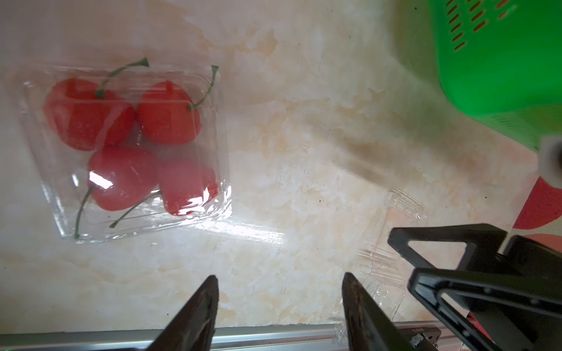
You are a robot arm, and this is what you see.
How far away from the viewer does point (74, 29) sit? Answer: 0.124m
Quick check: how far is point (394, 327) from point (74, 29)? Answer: 0.221m
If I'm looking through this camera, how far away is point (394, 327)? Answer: 0.064m
